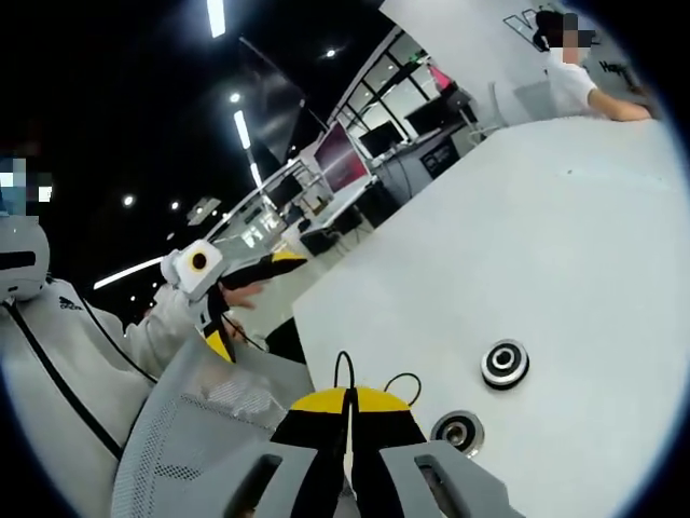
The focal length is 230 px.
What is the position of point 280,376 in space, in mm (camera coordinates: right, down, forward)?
(-104, 157, 319)

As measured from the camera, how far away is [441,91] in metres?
1.555

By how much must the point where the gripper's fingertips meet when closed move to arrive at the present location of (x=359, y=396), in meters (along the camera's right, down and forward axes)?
(0.001, -0.009, -0.037)

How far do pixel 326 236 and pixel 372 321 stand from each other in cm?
344.4

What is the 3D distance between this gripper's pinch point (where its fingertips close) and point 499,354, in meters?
0.124

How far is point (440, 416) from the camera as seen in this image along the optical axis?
0.161 meters

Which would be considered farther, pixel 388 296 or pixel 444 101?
pixel 444 101

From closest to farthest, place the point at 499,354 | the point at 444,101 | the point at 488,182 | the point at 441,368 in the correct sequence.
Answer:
the point at 499,354
the point at 441,368
the point at 488,182
the point at 444,101

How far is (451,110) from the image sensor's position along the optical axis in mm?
1643

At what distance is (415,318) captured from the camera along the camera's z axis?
0.928ft

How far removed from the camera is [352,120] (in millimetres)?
3809

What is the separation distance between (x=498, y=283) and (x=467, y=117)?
7.681ft

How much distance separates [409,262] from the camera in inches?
15.78

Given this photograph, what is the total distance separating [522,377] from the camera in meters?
0.127

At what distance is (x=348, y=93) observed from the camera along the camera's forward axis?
9.925 feet

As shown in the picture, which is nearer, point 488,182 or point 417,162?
point 488,182

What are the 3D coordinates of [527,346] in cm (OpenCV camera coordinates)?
(16.1, 6.5, 15.0)

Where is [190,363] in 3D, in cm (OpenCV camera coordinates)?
(-21.3, 12.0, 23.8)

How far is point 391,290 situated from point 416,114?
3.184 meters

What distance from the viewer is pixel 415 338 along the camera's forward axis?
25.7 cm

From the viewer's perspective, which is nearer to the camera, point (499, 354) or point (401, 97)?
point (499, 354)

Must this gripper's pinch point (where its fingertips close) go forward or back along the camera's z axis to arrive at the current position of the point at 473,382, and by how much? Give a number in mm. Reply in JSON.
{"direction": "forward", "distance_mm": 40}

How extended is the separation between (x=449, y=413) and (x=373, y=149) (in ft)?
8.523

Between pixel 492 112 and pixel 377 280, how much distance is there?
214.1 centimetres

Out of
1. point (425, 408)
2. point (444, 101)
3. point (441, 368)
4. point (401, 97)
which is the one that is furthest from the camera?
point (401, 97)

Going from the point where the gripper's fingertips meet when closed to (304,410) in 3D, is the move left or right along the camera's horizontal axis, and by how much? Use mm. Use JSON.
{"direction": "left", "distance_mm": 21}

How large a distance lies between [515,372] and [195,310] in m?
0.364
